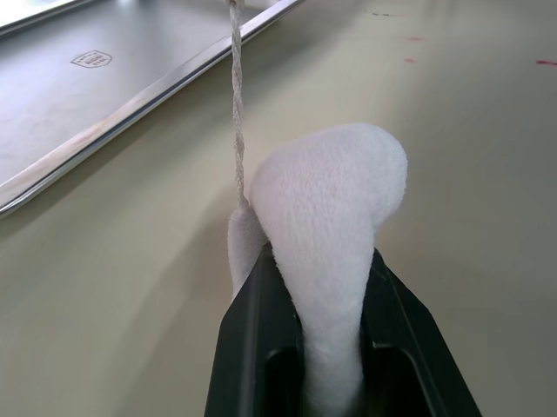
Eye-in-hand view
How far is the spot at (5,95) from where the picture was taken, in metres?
0.202 metres.

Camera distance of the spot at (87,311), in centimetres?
10.6 centimetres.

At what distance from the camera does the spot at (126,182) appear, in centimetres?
14.4 centimetres.

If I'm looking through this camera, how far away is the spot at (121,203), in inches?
5.4 inches.

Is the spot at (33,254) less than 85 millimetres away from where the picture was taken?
Nope.

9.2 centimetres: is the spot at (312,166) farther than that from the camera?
Nope.

